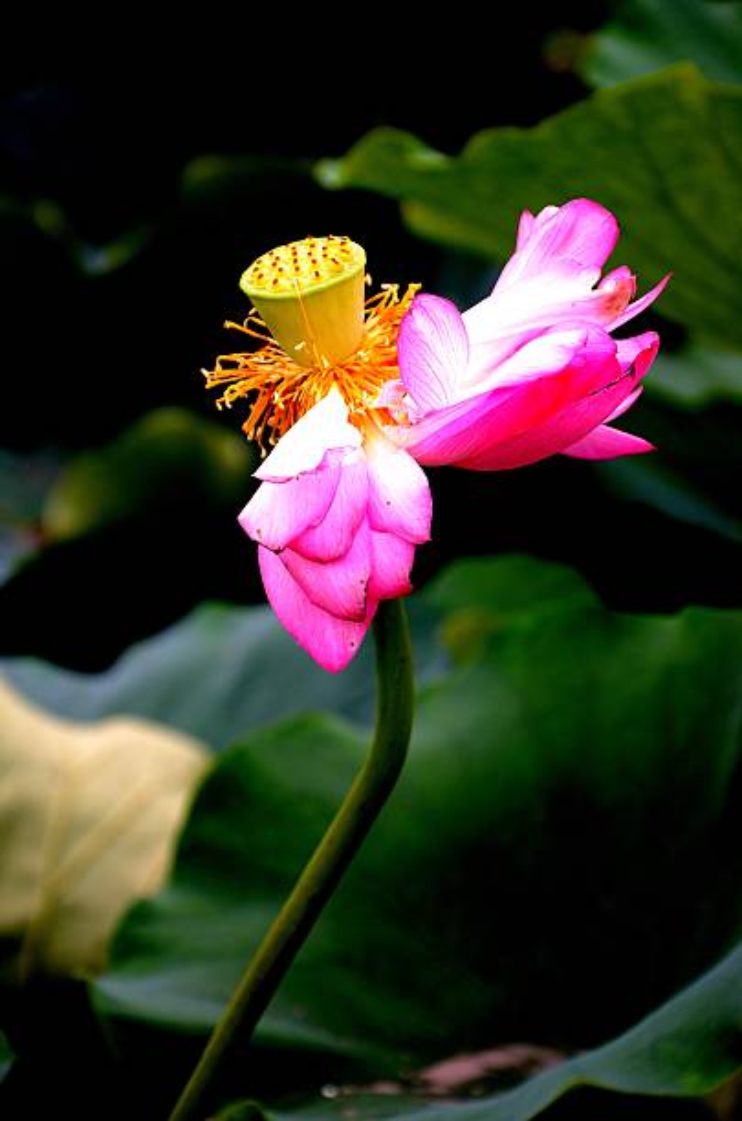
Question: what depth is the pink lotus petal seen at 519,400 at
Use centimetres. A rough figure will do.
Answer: 66 cm

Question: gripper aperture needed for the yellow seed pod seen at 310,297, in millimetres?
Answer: 37 mm

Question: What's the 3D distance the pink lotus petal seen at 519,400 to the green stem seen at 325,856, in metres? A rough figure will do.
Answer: 0.15 m

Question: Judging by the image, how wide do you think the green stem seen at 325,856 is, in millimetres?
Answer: 11 mm

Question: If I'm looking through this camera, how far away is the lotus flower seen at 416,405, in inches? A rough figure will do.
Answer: 27 in

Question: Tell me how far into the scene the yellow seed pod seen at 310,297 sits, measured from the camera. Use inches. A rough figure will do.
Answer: 28 in

